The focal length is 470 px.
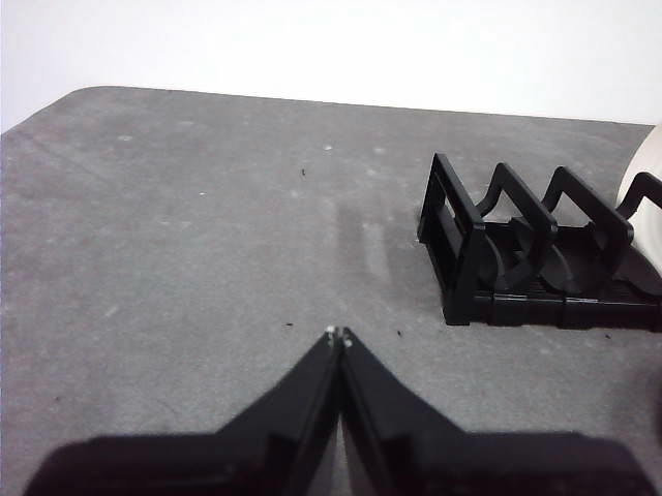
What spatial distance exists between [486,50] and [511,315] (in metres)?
0.555

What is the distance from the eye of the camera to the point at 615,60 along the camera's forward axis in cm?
74.7

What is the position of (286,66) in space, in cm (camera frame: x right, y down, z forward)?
(-8.2, -28.3, 73.1)

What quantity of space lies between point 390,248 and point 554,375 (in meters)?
0.160

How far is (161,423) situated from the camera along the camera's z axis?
0.238m

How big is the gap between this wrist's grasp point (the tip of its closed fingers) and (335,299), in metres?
0.199

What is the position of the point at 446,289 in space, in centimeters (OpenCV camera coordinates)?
(7.6, 2.9, 33.3)

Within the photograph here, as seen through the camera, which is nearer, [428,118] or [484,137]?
[484,137]

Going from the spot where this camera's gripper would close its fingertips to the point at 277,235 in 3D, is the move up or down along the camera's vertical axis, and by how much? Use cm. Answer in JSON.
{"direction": "up", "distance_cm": 3.8}

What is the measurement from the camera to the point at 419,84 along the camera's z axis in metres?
0.757

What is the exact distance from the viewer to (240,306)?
12.45 inches

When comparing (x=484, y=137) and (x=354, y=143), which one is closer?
(x=354, y=143)

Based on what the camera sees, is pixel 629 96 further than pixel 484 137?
Yes

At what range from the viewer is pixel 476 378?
282mm

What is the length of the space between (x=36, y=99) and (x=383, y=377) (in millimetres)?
826

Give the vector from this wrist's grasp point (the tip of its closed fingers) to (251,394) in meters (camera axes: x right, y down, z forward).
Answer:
(-0.047, 0.053, 0.125)

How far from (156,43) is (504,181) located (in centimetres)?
57.6

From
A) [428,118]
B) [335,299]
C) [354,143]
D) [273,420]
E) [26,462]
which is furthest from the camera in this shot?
[428,118]

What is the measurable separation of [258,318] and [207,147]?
12.16 inches

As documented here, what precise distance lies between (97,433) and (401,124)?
0.573 metres

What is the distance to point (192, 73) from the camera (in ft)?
2.383

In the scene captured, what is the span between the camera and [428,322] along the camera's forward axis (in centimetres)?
32.1

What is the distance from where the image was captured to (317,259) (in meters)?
0.371

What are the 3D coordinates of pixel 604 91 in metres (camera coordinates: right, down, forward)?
(0.436, -0.258, 0.774)

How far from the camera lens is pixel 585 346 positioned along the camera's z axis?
314 mm

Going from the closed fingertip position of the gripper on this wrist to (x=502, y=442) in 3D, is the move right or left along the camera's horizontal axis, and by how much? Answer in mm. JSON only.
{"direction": "right", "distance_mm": 19}

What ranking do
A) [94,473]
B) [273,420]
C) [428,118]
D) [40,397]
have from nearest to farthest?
[94,473], [273,420], [40,397], [428,118]
